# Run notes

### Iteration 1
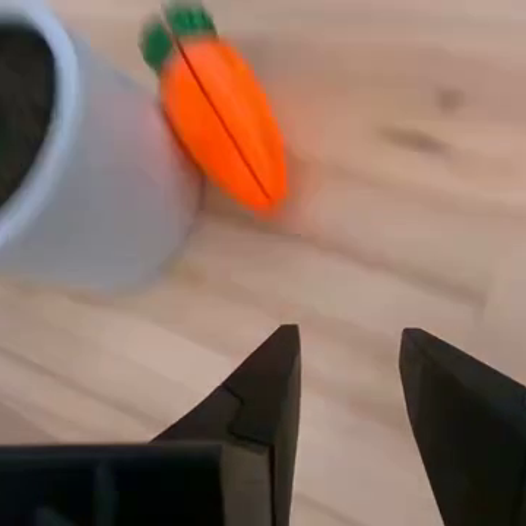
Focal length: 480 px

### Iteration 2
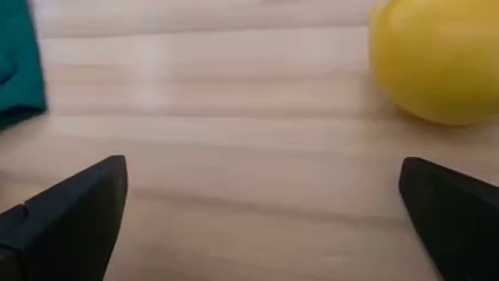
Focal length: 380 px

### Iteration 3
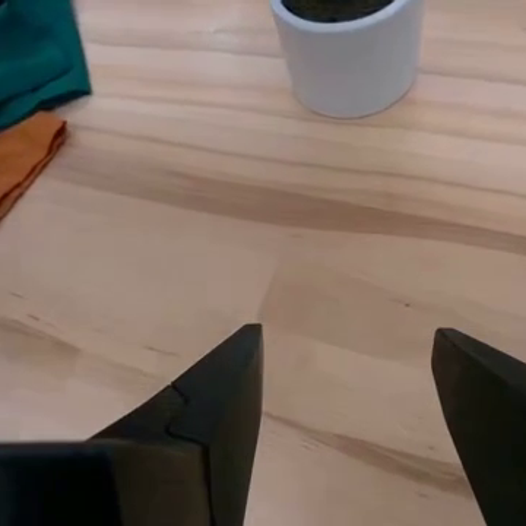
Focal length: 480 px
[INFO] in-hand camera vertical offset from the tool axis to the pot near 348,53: up by 0.08m
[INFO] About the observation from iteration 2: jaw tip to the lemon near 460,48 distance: 0.06m
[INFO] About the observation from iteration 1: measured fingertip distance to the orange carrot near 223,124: 0.10m
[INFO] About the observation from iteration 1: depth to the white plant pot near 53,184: 0.14m
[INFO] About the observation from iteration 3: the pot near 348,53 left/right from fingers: right by 0.02m
